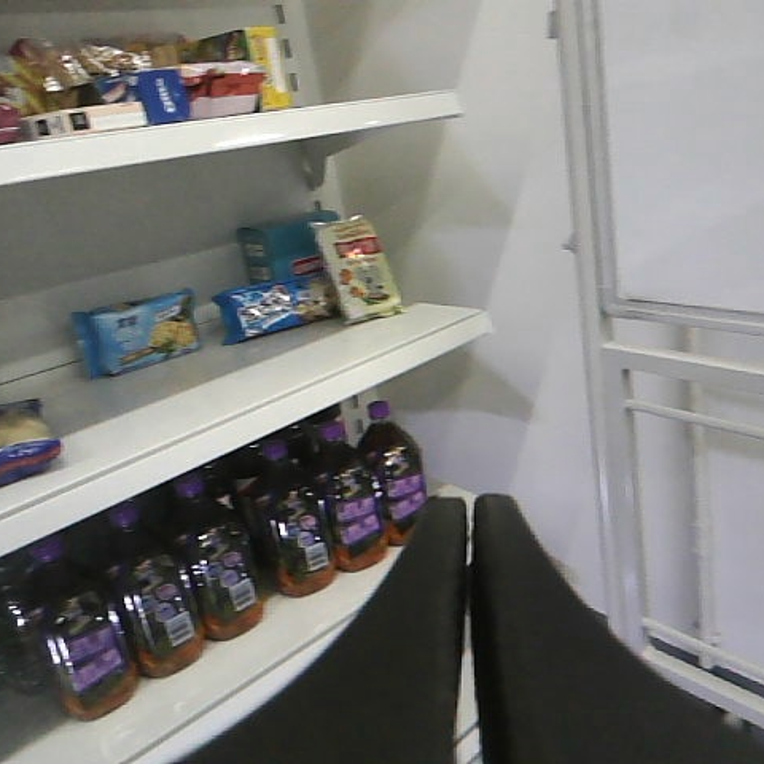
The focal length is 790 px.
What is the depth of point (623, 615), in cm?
87.9
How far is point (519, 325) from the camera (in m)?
1.298
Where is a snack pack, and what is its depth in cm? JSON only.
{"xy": [347, 242], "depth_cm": 116.3}
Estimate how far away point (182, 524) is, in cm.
94.8
